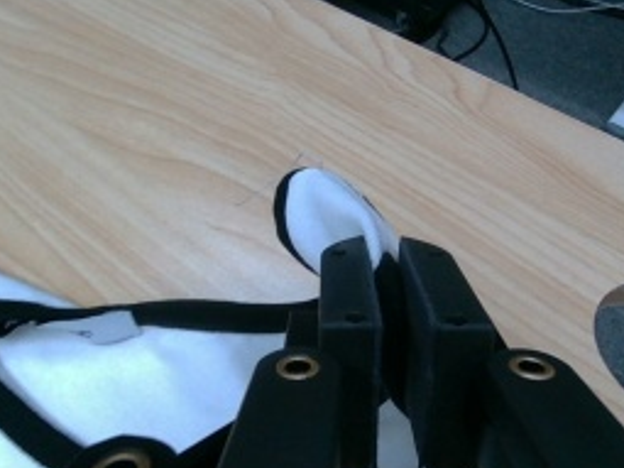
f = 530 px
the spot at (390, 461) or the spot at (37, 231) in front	The spot at (390, 461)
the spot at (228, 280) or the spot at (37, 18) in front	The spot at (228, 280)
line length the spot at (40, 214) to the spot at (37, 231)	8 mm
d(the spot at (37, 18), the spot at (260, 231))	179 mm
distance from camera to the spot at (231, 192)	203 mm
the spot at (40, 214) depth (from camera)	196 mm
